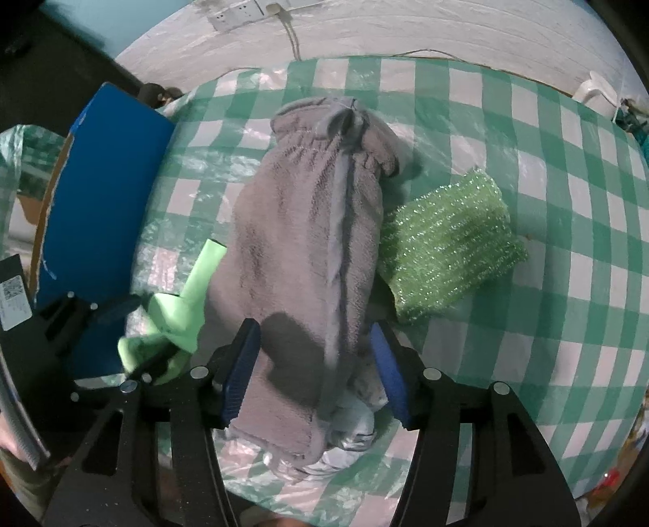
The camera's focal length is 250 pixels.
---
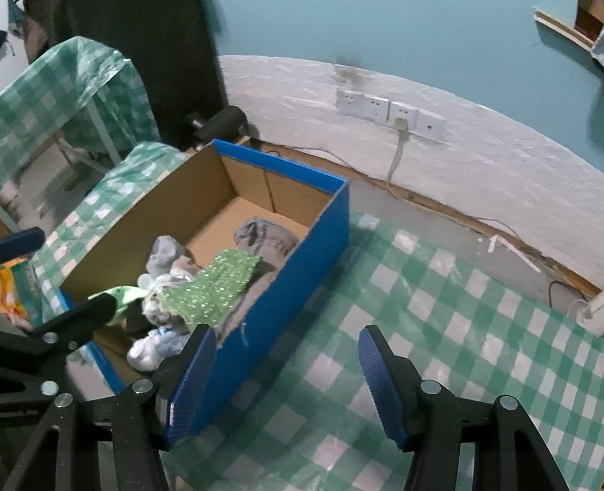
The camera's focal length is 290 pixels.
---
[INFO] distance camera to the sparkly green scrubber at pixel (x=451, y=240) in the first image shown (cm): 14.2
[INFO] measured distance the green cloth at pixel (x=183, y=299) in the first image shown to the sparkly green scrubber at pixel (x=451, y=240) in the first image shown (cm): 21.0
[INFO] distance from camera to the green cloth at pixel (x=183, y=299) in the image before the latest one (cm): 19.1
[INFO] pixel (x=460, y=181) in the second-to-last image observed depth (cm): 14.9
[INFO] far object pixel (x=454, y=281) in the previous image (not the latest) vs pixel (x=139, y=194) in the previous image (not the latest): pixel (x=139, y=194) in the previous image (not the latest)
